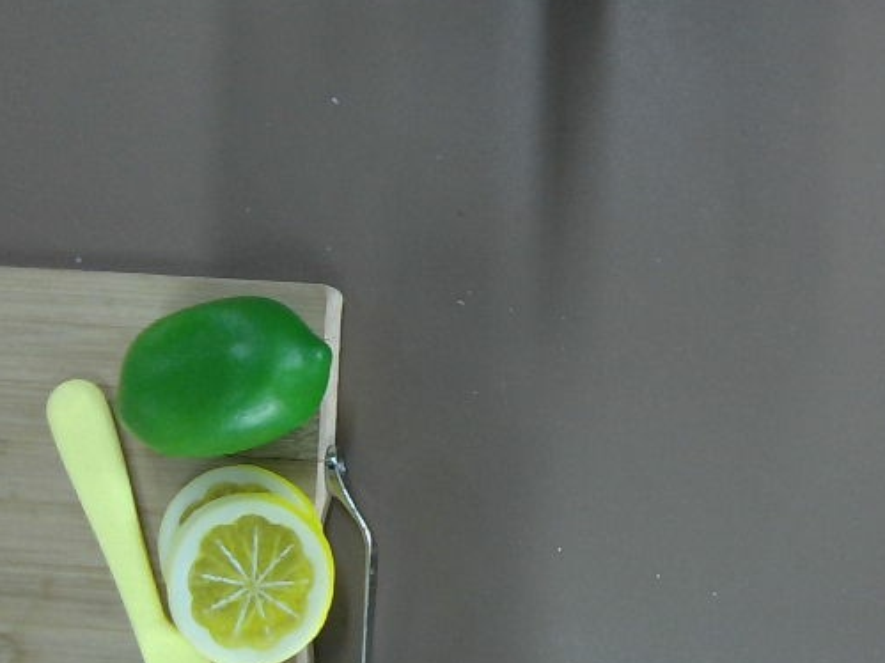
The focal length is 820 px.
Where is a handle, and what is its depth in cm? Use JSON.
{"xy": [80, 421], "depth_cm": 29.2}
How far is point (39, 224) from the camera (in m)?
0.319
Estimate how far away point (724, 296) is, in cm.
31.4
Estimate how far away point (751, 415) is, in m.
0.314
